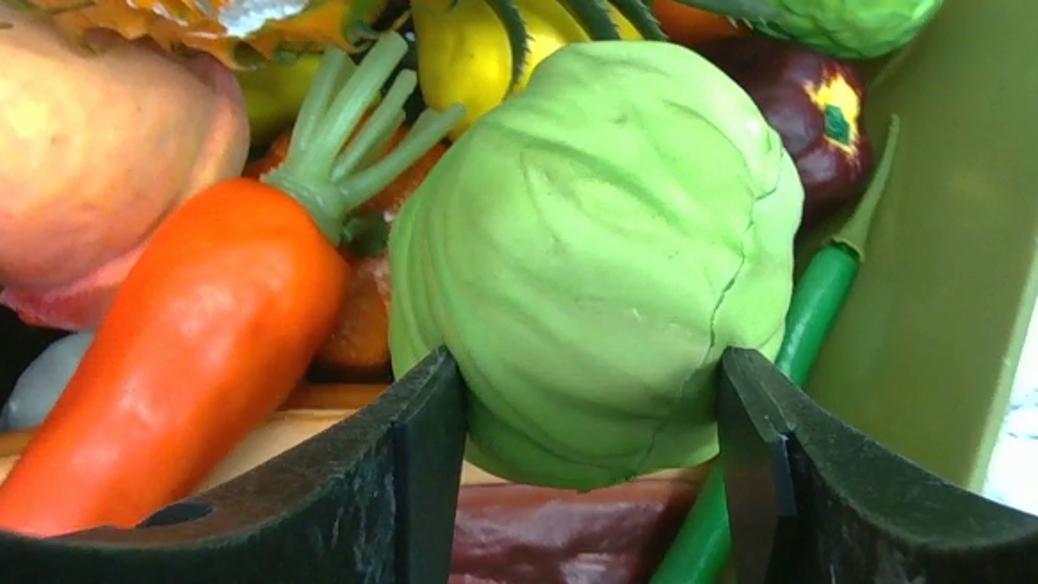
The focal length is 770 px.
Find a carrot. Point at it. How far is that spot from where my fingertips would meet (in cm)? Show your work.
Where the fingertips would meet: pixel (596, 362), depth ≈ 14.9 cm
Carrot: pixel (219, 316), depth ≈ 15.4 cm
Ahead = object depth - fingertip depth = 15.4 - 14.9 = 0.5 cm
Right of the fingertips ≈ -7.6 cm
Down from the fingertips ≈ -0.8 cm
Total distance = √(ahead² + right² + down²) = √(0.5² + (-7.6)² + (-0.8)²) = 7.7 cm
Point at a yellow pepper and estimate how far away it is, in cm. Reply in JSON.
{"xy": [462, 34], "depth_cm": 20.6}
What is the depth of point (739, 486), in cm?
12.2
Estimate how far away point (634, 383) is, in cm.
13.2
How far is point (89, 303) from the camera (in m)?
0.17
